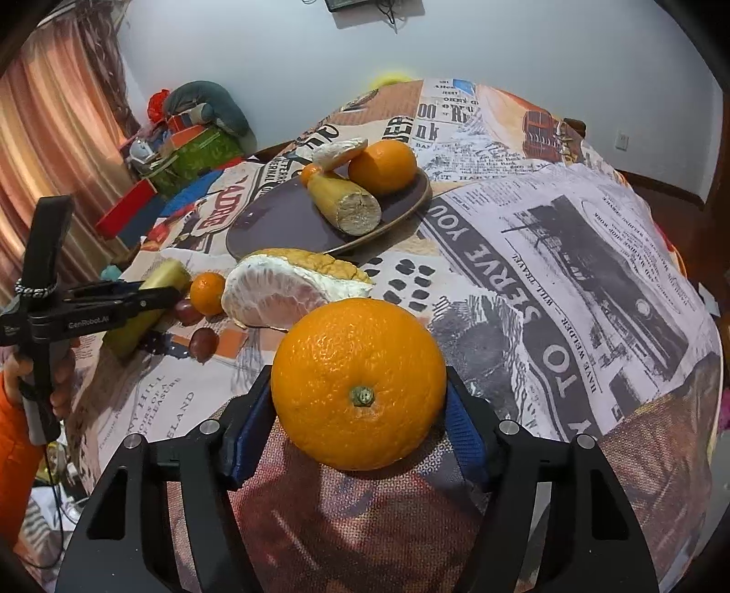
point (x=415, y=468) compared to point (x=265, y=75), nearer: point (x=415, y=468)
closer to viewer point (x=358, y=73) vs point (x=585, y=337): point (x=585, y=337)
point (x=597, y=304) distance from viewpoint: 130mm
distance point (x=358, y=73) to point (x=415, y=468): 1500mm
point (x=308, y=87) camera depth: 1130mm
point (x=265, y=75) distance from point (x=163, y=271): 1511mm
